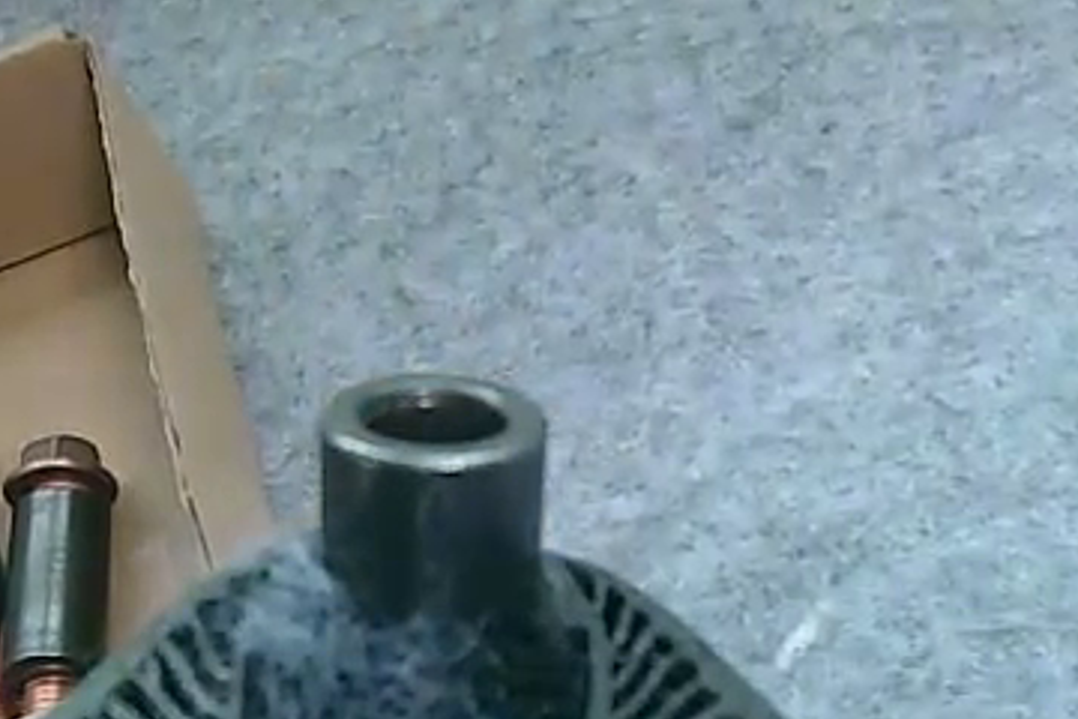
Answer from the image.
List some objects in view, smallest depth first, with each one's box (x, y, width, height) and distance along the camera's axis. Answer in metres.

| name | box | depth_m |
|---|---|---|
| copper bolt | [21, 668, 54, 48] | 0.234 |
| copper bolt | [3, 434, 114, 66] | 0.255 |

